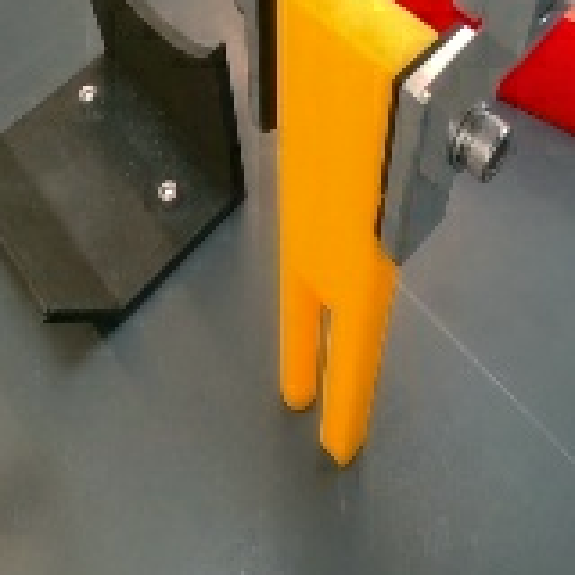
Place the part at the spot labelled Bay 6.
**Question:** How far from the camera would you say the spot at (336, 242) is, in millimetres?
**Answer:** 157

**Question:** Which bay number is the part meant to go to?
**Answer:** The part is meant to go to bay 6.

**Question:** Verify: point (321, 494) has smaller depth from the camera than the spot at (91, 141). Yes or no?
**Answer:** yes

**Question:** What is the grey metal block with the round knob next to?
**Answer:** It is right beside the upper part of the yellow-orange forked piece.

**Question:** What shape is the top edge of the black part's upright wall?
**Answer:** A concave curve

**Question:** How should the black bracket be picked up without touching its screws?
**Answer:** Grip it by one of its plain edges, keeping clear of the screws.

